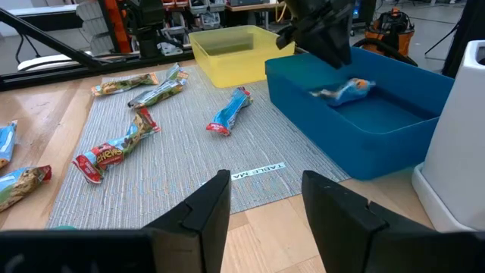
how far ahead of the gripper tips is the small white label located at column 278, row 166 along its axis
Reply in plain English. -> 0.175 m or so.
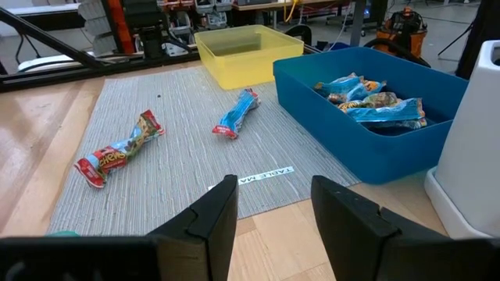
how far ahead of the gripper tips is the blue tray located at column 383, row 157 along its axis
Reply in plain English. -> 0.124 m or so.
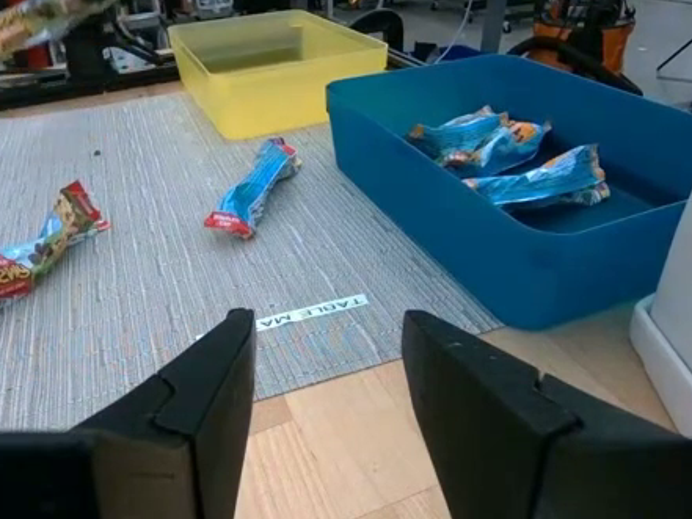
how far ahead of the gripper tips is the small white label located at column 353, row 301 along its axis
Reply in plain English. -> 0.169 m or so.
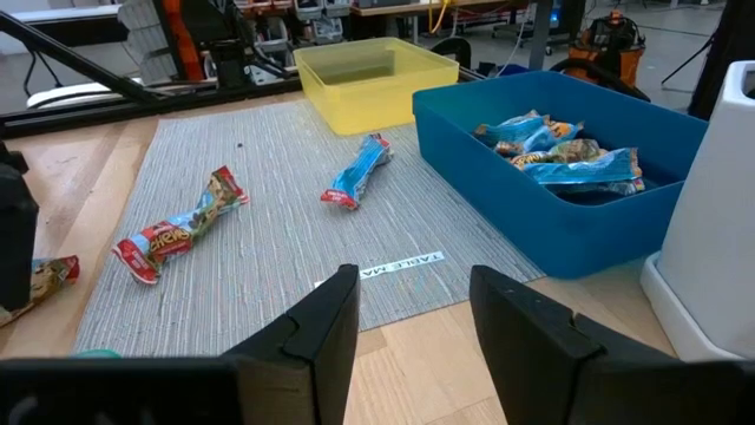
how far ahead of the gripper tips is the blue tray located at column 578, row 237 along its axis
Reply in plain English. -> 0.124 m or so.
